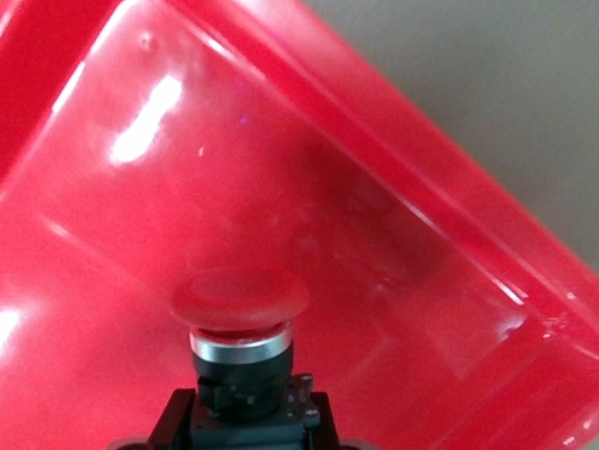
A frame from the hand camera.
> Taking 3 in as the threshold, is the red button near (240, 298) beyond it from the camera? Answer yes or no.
Yes
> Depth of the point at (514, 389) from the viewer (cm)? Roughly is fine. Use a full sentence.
In camera coordinates, the point at (514, 389) has a depth of 21 cm.
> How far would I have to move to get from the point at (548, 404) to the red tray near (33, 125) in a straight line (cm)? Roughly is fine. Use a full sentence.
The direct distance between the point at (548, 404) and the red tray near (33, 125) works out to 23 cm.
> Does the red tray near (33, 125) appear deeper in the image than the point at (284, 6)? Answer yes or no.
Yes
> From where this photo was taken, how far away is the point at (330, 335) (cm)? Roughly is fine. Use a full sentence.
The z-distance from the camera to the point at (330, 335) is 20 cm.
